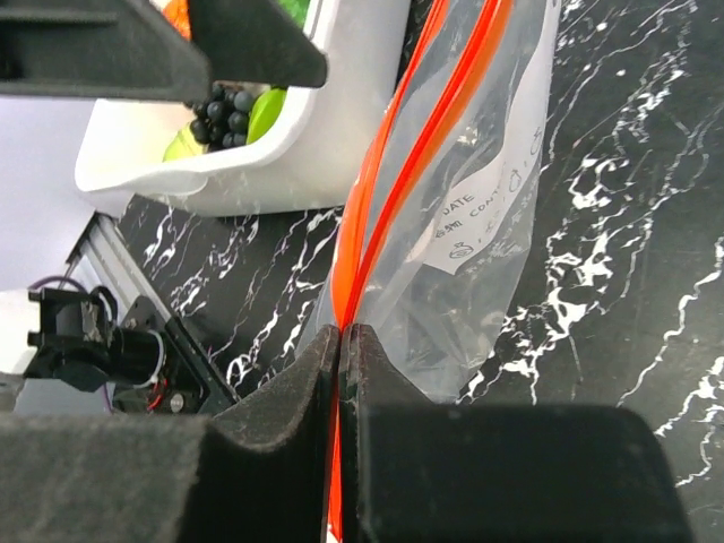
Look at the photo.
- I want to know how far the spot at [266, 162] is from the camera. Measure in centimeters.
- Depth: 33.8 centimeters.
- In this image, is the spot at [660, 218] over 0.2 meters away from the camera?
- yep
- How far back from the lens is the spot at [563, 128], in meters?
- Depth: 0.374 meters.
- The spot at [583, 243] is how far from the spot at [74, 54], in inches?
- My estimate is 12.3 inches.
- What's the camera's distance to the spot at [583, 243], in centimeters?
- I'd say 34.0 centimeters.
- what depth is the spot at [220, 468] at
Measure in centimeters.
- Maybe 4.4 centimeters.
